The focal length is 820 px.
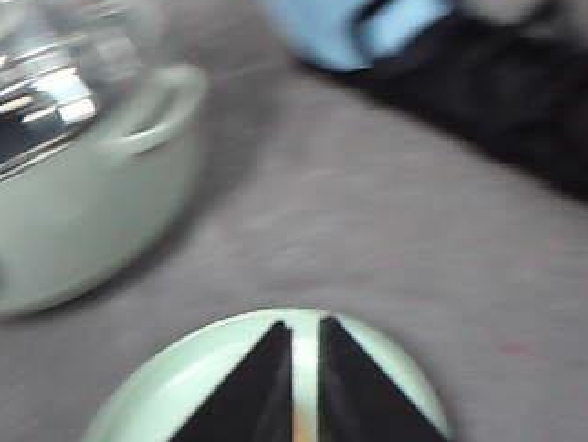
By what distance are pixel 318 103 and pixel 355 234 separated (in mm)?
143

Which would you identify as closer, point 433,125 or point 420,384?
point 420,384

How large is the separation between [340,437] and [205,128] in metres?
0.590

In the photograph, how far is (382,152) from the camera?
615 millimetres

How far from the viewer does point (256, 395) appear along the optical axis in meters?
0.100

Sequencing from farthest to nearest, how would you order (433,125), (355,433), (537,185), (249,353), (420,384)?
(433,125) > (537,185) > (420,384) > (249,353) > (355,433)

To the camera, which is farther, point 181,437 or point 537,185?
point 537,185

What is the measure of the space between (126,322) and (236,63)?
0.268 m

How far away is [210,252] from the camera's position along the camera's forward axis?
58.4 centimetres

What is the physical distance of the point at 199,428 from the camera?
0.093 m

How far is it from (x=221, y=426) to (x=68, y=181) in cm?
41.8

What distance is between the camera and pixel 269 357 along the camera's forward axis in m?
0.112

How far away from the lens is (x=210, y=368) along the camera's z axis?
0.509 meters

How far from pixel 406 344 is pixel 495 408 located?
2.55 inches

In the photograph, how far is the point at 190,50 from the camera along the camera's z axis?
0.744 meters

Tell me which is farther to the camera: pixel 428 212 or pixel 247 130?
pixel 247 130

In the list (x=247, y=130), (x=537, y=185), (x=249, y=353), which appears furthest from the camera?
(x=247, y=130)

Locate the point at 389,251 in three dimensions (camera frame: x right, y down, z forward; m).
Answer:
(0.064, 0.020, 0.556)

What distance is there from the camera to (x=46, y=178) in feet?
1.573

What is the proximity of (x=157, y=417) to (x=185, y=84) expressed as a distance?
20.3 cm

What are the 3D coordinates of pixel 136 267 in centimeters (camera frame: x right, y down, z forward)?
(-11.1, 3.2, 58.8)

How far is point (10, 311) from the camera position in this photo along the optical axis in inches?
21.17

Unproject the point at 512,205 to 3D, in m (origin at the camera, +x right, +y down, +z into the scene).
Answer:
(0.148, -0.011, 0.560)
